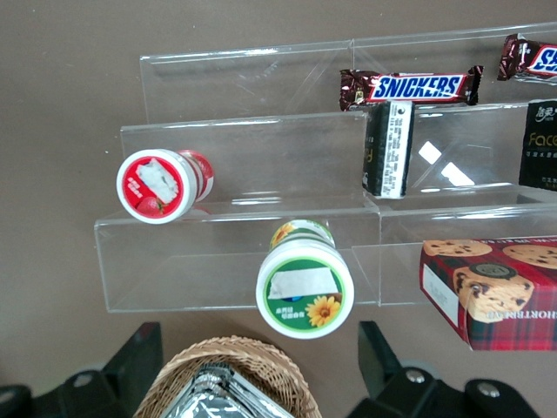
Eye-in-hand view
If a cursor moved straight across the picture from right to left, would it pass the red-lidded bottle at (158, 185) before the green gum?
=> no
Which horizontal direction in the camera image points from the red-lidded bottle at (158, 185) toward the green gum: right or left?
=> right
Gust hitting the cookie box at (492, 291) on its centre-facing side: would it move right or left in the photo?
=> right
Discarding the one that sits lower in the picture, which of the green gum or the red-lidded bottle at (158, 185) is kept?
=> the red-lidded bottle
